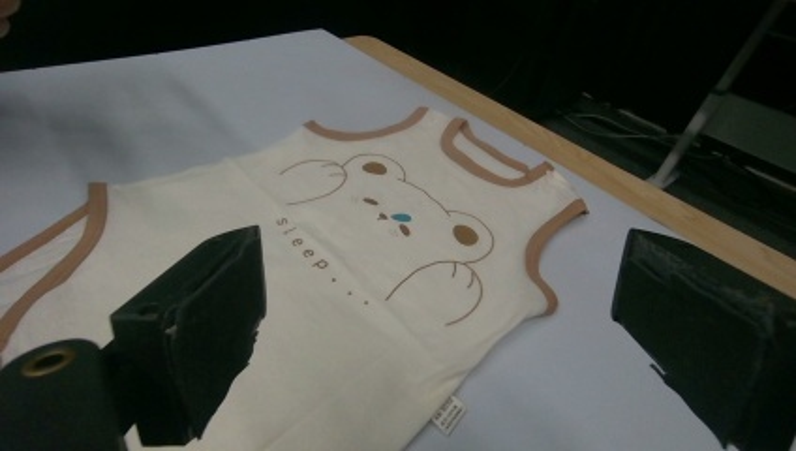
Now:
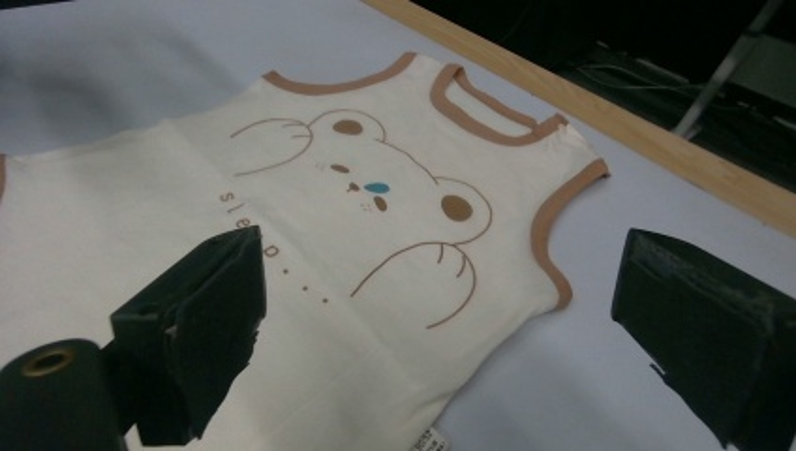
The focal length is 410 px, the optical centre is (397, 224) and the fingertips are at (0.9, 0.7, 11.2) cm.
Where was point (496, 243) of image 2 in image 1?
[497, 262]
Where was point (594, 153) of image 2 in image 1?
[575, 194]
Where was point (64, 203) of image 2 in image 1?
[155, 223]
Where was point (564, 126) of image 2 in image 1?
[550, 172]
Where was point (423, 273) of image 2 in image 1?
[441, 284]
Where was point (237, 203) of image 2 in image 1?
[290, 227]
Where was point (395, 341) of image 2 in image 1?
[422, 333]
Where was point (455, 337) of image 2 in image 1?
[467, 331]
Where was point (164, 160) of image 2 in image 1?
[229, 191]
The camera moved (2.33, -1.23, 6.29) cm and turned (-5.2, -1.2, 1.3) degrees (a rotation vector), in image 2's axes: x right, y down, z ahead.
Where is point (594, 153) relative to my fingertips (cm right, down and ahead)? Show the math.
Match in image 1: (575, 194)
Lens distortion: small
Without the rotation = (575, 194) rotated by (5.2, 1.2, -1.3) degrees = (586, 152)
Disparity in x = 586 - 594 = -8 px, too small to triangulate
Estimated depth: about 30.5 cm
Right of the camera: about 14.8 cm
Down from the camera: about -5.4 cm
Offset = (right, down, depth) - fingertips = (14.8, -5.4, 30.5) - (0.9, 0.7, 11.2) = (13.9, -6.1, 19.3) cm
Between the fingers? no
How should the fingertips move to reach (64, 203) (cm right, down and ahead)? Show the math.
Match in image 1: (155, 223)
Lens distortion: small
Without the rotation = (155, 223) rotated by (5.2, 1.2, -1.3) degrees = (165, 191)
Disparity in x = 165 - 64 = 101 px
Pixels from centre = 165 - 397 = -232 px
Depth = (focal length * move right - pixels from centre * move ahead) / disparity = (410 * 2.33 - (-232) * 6.29) / 101 = (955.3 - (-1459.28)) / 101 = 2414.58 / 101 = 23.9 cm
Right of the camera: about -19.6 cm
Down from the camera: about -1.2 cm
Offset = (right, down, depth) - fingertips = (-19.6, -1.2, 23.9) - (0.9, 0.7, 11.2) = (-20.5, -1.9, 12.7) cm
Between the fingers? no
